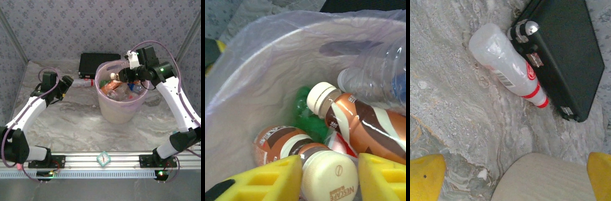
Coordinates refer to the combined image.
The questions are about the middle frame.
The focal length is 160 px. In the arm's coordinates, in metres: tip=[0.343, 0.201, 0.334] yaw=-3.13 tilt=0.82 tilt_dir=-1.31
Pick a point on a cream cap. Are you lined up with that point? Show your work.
Cream cap: at (332, 180)
Where the gripper would land, going straight down: (330, 162)
Gap right in the image ≈ 0.003 m
Gap up in the image ≈ -0.008 m
Image right, in the arm's axes = (cos(yaw), sin(yaw)) = (cos(-3.13), sin(-3.13)) = (-1.000, -0.012)
Image up, in the arm's axes = (-sin(yaw), cos(yaw)) = (0.012, -1.000)
Move = gap right × image right + gap up × image up = 0.003 × (-1.000, -0.012) + (-0.008) × (0.012, -1.000) = (-0.003, 0.008) m
New position = tip + move = (0.343, 0.201) + (-0.003, 0.008) = (0.340, 0.209) m
Distance to move = √((-0.003)² + 0.008²) = 0.009 m
Lined up (within 0.02 m)? 0.009 < 0.02, so yes
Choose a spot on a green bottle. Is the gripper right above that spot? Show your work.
Green bottle: at (304, 113)
Where the gripper would land, going straight down: (330, 162)
Gap right in the image ≈ -0.057 m
Gap up in the image ≈ 0.058 m
Image right, in the arm's axes = (cos(yaw), sin(yaw)) = (cos(-3.13), sin(-3.13)) = (-1.000, -0.012)
Image up, in the arm's axes = (-sin(yaw), cos(yaw)) = (0.012, -1.000)
Move = gap right × image right + gap up × image up = -0.057 × (-1.000, -0.012) + 0.058 × (0.012, -1.000) = (0.058, -0.057) m
New position = tip + move = (0.343, 0.201) + (0.058, -0.057) = (0.401, 0.144) m
Distance to move = √(0.058² + (-0.057)²) = 0.081 m
Lined up (within 0.02 m)? 0.081 ≥ 0.02, so no
